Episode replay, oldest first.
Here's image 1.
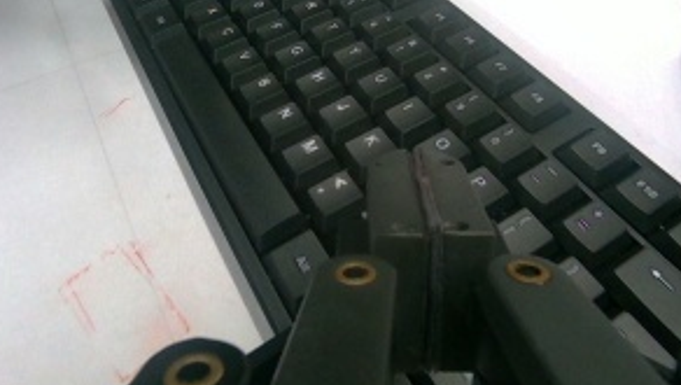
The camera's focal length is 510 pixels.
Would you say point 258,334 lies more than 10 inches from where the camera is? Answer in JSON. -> {"estimate": false}
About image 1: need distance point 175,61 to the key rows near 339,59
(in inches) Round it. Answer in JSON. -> {"estimate_in": 3}
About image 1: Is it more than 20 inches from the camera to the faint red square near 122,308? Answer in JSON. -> {"estimate": false}
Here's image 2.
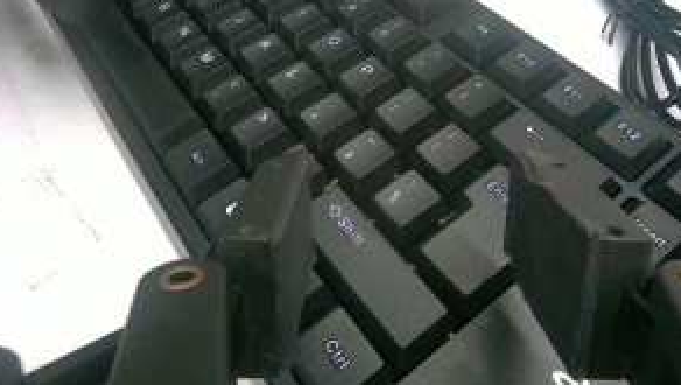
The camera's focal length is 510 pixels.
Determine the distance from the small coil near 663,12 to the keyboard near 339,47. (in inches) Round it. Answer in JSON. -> {"estimate_in": 5}
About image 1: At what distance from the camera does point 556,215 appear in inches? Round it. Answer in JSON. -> {"estimate_in": 6}
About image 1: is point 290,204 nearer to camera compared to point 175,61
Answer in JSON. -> {"estimate": true}
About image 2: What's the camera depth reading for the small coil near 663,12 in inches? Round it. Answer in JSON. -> {"estimate_in": 7}
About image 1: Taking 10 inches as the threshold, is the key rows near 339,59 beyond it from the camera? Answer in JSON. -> {"estimate": false}
